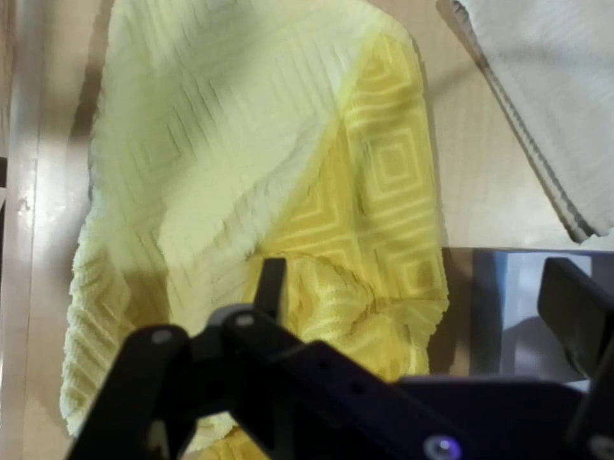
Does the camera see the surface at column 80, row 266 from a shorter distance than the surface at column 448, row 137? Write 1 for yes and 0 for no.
1
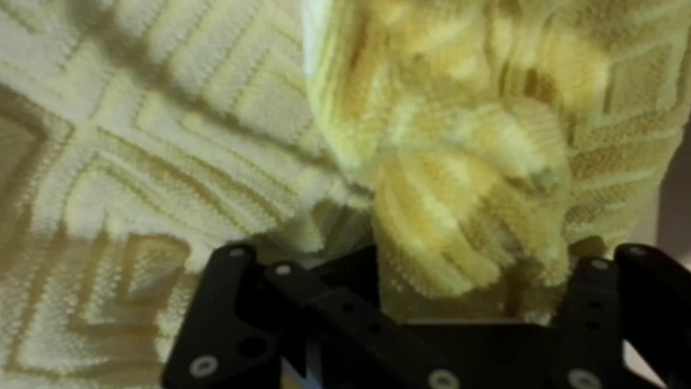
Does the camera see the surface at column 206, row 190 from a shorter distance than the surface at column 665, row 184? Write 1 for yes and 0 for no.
1
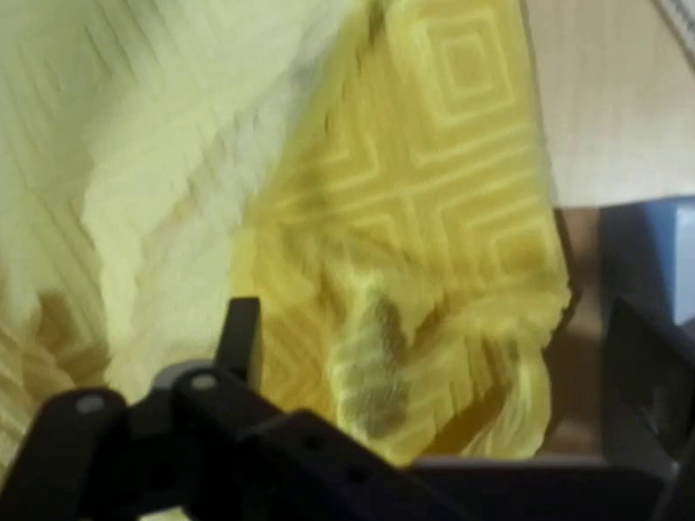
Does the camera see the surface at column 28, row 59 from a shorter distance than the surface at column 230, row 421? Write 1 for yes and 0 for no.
0
